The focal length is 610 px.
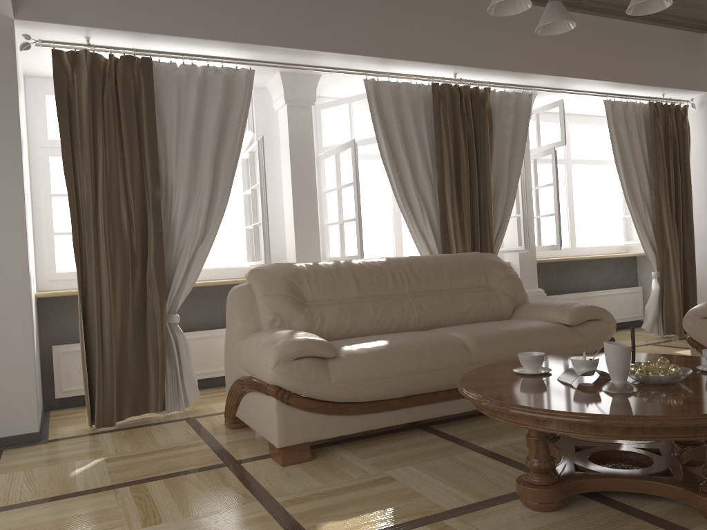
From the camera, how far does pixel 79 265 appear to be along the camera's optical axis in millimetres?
3552

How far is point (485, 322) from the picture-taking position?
3.62 m

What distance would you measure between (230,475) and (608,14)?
4819mm

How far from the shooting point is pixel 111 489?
2.52 meters

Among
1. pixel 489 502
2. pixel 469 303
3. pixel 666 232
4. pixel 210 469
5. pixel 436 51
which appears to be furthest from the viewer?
pixel 666 232

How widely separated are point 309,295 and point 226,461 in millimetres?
1001

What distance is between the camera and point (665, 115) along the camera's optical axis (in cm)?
572

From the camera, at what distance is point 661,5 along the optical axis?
8.01 ft

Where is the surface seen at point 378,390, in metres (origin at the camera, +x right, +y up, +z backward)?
(0.11, -0.58, -2.85)

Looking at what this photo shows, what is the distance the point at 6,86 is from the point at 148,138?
0.78 m

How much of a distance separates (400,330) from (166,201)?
168cm

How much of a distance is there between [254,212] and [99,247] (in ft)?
4.12

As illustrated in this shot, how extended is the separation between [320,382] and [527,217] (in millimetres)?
3186

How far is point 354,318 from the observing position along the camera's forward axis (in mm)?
3391

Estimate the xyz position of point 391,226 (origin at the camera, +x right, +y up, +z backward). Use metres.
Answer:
(0.34, 0.35, -5.49)

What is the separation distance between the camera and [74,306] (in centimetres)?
423

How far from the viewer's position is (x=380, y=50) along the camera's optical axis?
14.1ft

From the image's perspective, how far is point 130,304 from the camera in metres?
3.66

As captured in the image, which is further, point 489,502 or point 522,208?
point 522,208

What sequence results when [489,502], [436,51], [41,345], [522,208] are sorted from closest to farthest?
[489,502] → [41,345] → [436,51] → [522,208]

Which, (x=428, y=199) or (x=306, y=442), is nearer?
(x=306, y=442)

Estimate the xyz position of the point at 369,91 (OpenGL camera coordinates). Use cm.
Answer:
(11, 126, -445)

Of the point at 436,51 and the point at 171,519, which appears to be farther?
the point at 436,51
